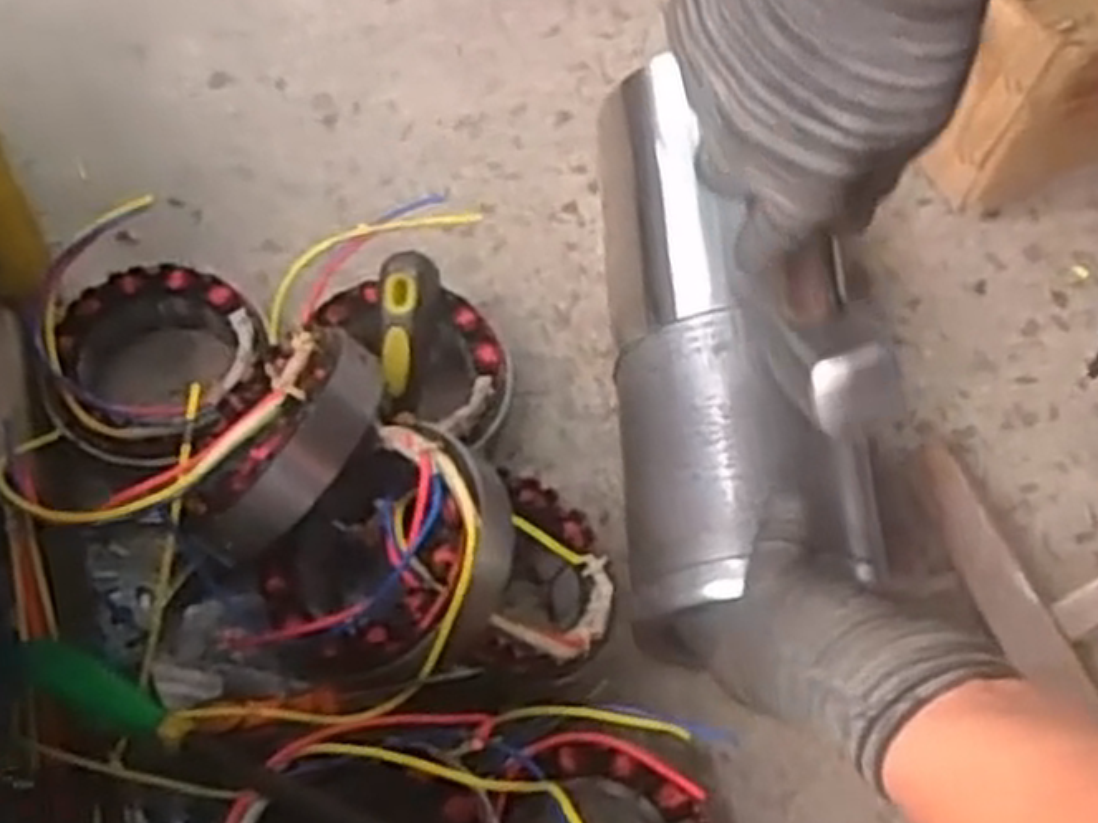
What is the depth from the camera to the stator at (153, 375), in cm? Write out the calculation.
Opposite edges: (52, 357), (268, 357)
Physical size parallel to the image plane: about 11.2 cm
Size in the image = 268 - 52 = 216 px
Focal length: about 1260 px
Distance = focal length * physical size / size in the image = 1260 * 11.2 / 216 = 65.3 cm
